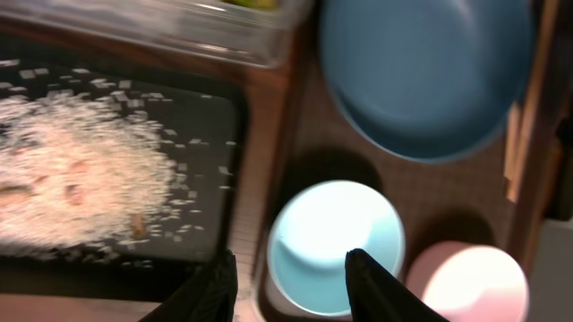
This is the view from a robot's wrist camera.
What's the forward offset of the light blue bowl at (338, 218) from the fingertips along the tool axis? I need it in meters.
0.168 meters.
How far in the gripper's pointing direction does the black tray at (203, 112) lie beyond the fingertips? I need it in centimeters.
18.7 centimeters.
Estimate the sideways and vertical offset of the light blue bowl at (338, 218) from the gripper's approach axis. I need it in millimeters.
Right: 51 millimeters and down: 109 millimeters.
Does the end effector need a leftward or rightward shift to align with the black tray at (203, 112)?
Left.
